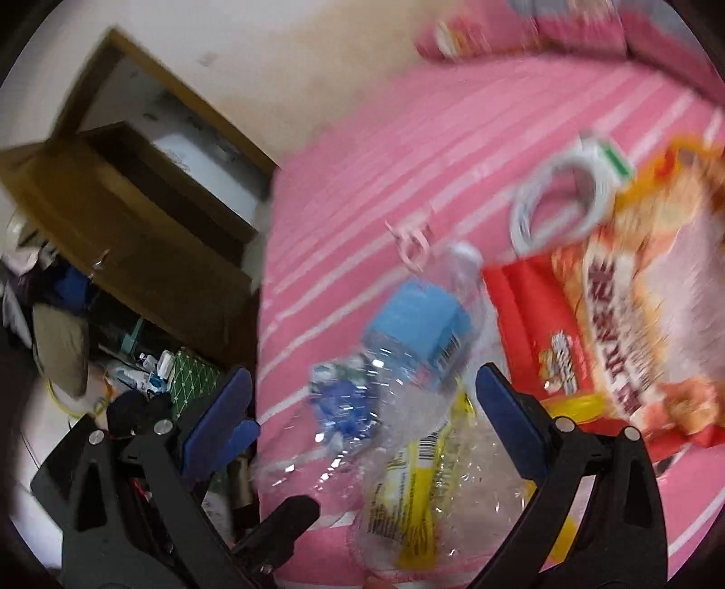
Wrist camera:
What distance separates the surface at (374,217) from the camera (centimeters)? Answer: Its depth is about 39.2 cm.
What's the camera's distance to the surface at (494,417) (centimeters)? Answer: That's 9.9 cm.
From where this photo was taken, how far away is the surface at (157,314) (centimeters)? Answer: Looks like 96.0 cm.
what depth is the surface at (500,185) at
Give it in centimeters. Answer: I'd estimate 27.3 cm.
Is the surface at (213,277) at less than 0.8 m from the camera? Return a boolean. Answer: False
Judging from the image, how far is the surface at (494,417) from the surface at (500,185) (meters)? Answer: Estimated: 0.265 m.
